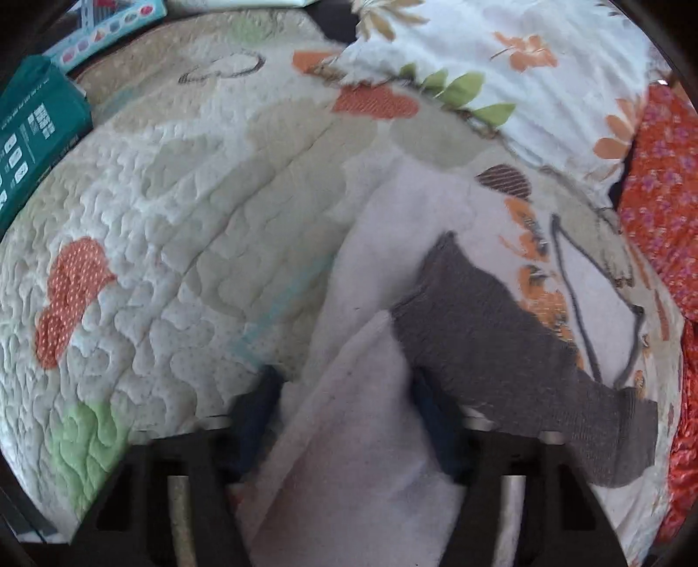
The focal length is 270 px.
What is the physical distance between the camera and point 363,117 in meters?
0.20

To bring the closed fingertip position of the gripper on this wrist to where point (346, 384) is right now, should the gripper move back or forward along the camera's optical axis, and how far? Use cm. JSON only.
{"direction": "back", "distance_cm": 2.2}

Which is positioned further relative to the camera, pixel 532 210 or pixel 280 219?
pixel 532 210

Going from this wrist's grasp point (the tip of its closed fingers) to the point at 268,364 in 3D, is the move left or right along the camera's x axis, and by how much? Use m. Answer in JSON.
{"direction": "left", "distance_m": 0.037}

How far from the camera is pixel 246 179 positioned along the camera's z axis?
0.15 m

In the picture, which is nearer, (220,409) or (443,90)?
(220,409)

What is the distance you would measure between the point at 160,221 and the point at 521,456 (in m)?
0.20

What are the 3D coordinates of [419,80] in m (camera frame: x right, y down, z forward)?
(0.084, -0.247, 0.218)

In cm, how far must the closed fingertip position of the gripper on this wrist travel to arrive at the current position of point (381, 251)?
6.6

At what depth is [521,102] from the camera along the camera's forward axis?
182mm

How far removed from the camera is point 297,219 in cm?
15.4

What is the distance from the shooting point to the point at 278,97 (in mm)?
195

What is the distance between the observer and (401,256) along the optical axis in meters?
0.14

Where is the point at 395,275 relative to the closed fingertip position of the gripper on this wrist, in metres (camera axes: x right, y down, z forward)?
(0.025, -0.049, 0.009)

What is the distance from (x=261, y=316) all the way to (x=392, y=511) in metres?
0.11

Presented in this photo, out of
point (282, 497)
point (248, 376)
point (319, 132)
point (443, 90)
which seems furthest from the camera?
point (443, 90)

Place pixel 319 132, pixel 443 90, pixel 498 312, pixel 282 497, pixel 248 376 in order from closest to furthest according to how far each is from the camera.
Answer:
pixel 282 497
pixel 248 376
pixel 498 312
pixel 319 132
pixel 443 90

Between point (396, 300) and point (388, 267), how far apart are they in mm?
19

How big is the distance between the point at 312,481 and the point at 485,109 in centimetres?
35.2

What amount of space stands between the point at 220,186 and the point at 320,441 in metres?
0.16

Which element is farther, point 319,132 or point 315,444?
point 319,132

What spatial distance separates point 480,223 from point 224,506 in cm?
21.3

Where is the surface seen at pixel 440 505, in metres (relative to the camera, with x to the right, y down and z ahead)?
(0.047, 0.100, 0.096)

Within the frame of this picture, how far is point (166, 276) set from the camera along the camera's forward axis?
123 mm

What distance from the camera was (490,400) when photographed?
0.407 ft

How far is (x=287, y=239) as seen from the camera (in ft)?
0.49

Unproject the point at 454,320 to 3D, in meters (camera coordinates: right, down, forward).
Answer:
(0.059, 0.011, 0.135)
